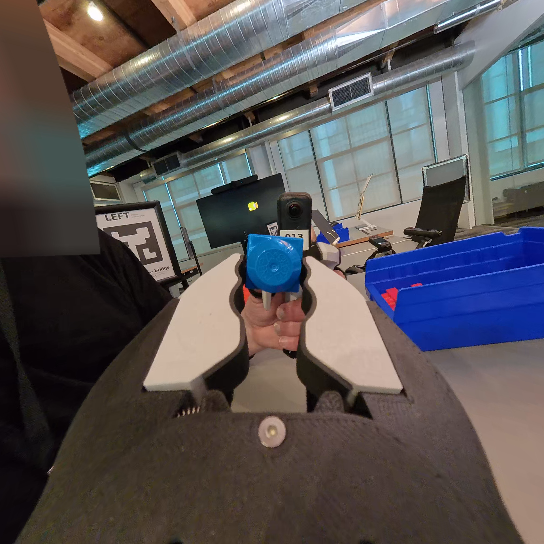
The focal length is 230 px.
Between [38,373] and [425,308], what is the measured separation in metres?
0.45

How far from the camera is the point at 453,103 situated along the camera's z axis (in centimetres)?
392.4

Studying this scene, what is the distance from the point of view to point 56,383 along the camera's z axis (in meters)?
0.25

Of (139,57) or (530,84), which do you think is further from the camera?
(530,84)

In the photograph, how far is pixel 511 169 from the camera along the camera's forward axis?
13.229 feet

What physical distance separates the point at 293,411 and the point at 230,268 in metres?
0.24

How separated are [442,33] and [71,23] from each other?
4990 mm

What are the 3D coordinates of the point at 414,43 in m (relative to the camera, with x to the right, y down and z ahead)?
(2.284, -3.663, 3.654)

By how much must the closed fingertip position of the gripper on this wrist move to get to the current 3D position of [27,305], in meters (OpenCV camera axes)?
(-0.277, 0.045, 0.113)

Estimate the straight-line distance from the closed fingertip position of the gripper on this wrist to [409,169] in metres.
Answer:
5.55

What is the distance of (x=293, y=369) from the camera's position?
35.9cm

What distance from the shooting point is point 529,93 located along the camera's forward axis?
3766 mm

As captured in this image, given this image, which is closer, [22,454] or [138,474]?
[138,474]

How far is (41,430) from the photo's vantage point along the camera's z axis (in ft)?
0.72

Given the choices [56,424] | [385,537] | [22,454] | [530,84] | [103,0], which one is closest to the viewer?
[385,537]

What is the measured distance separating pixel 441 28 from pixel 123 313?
14.876 ft

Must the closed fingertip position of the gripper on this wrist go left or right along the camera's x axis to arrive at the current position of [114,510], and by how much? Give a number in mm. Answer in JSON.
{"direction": "left", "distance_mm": 28}

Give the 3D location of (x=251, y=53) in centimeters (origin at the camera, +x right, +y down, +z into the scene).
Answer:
(-22.5, -236.0, 246.4)

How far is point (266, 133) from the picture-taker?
14.067 ft

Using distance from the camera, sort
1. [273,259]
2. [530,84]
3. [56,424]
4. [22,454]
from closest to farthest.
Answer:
[273,259] → [22,454] → [56,424] → [530,84]

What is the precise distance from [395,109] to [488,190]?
7.368 feet

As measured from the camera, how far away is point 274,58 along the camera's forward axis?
9.249 feet

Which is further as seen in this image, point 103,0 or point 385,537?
point 103,0

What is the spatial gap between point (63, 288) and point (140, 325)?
11.8 centimetres

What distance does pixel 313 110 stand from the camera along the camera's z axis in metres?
4.01

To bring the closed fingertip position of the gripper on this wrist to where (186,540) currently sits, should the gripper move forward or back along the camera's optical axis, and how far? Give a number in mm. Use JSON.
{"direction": "back", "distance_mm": 108}

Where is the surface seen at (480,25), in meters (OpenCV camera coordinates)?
(2.940, -3.485, 3.225)
